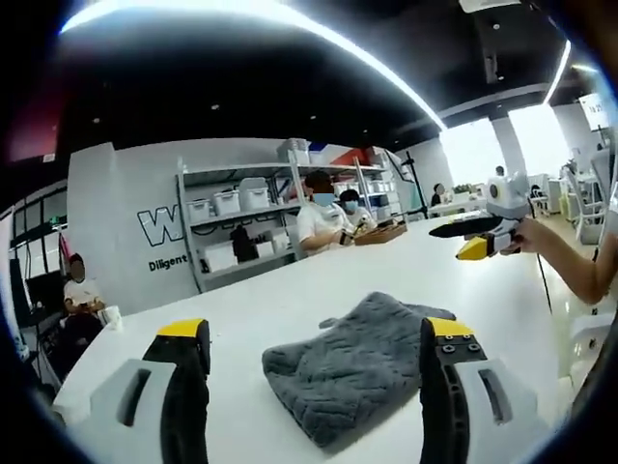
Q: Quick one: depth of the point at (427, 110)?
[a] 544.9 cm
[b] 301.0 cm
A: b
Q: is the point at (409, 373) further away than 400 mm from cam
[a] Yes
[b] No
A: b
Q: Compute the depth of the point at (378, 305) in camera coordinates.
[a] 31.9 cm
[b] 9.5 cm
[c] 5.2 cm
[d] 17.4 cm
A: a
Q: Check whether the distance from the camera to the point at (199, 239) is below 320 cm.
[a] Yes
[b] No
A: a
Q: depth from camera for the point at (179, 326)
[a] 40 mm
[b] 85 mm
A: b
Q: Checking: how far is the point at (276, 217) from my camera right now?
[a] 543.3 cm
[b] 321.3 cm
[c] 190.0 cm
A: b
